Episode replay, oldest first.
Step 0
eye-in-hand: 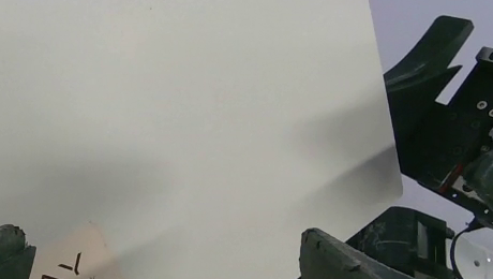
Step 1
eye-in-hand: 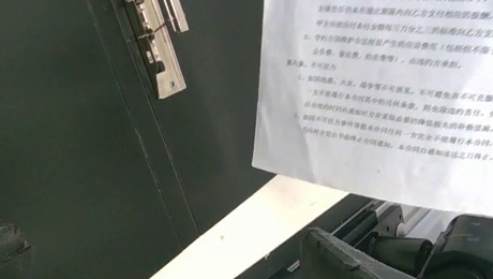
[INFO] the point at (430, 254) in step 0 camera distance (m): 0.470
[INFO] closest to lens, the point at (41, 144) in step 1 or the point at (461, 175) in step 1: point at (41, 144) in step 1
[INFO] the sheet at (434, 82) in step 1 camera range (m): 0.273
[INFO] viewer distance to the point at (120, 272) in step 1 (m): 0.281
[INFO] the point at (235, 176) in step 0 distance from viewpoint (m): 0.212
